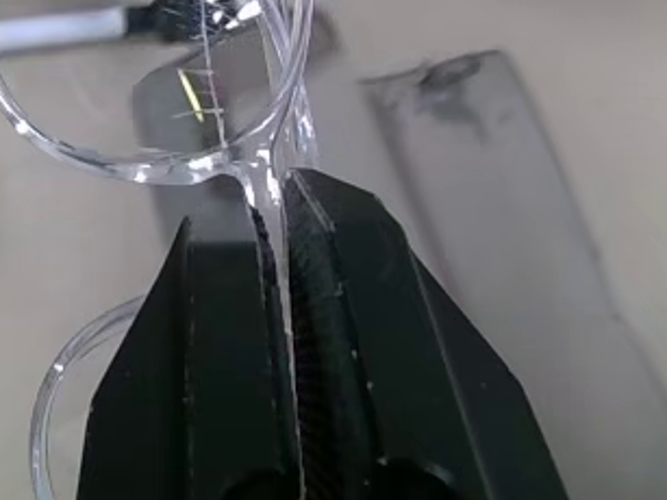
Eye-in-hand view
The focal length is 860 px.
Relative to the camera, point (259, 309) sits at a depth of 7.0 centimetres.
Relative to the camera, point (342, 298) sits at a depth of 7.2 centimetres.
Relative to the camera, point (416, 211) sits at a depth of 25.0 centimetres.
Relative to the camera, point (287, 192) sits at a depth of 9.4 centimetres.
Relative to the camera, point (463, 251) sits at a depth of 24.8 centimetres.
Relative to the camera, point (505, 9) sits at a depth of 28.3 centimetres.
